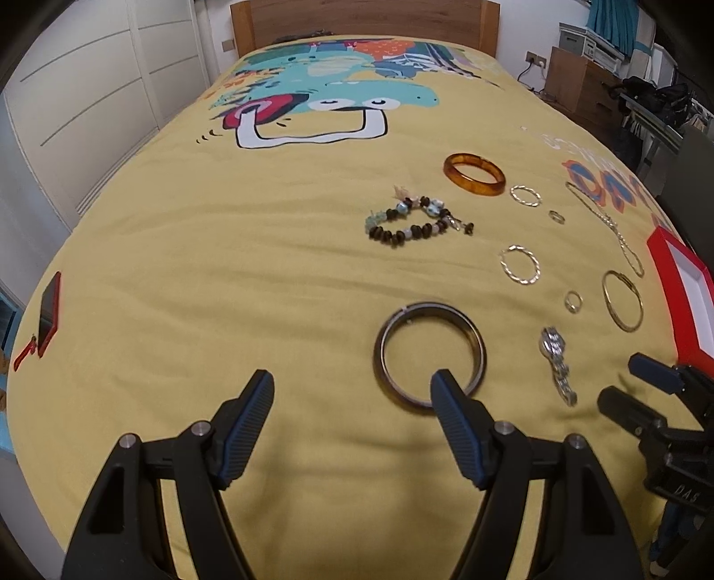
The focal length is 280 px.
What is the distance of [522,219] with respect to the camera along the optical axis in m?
0.233

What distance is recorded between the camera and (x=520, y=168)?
0.282m

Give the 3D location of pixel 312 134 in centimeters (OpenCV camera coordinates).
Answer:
(-5.9, -23.9, 33.9)

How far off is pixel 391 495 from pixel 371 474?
0.058 ft

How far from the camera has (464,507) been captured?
0.396 ft

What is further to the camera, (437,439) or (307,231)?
(307,231)

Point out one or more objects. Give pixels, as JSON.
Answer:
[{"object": "dark bangle", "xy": [429, 356]}]

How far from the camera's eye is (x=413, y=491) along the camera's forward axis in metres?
0.131

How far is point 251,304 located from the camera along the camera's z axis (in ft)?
0.648

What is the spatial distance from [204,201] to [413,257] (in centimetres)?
24.6

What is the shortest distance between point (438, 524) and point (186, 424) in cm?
17.6

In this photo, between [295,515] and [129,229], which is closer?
[295,515]

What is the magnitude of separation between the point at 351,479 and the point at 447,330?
0.378ft

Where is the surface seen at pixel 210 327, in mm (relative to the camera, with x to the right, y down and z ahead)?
(-109, 20, 189)

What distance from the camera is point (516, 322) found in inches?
7.02

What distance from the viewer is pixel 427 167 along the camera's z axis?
27.9 centimetres

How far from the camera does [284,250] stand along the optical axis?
22.3 centimetres

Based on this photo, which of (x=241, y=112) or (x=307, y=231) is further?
(x=241, y=112)
